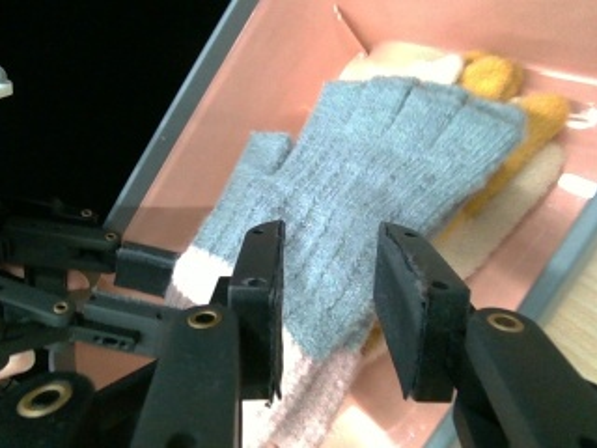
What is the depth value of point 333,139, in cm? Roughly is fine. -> 17 cm
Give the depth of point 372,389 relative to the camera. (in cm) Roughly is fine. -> 19 cm
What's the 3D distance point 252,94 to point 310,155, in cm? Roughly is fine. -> 8 cm
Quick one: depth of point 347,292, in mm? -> 136 mm
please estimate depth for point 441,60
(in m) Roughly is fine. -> 0.20 m
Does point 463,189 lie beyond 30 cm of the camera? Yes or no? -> no
